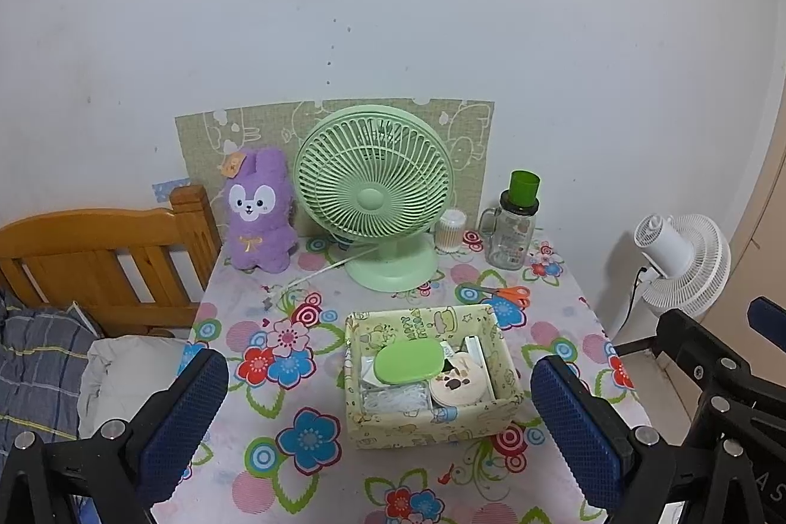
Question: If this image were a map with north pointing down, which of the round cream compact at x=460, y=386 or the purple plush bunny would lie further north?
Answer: the round cream compact

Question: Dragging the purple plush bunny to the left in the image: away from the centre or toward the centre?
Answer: away from the centre

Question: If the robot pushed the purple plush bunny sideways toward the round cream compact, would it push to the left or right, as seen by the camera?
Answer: right

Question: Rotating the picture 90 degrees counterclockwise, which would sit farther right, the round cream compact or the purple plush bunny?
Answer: the round cream compact

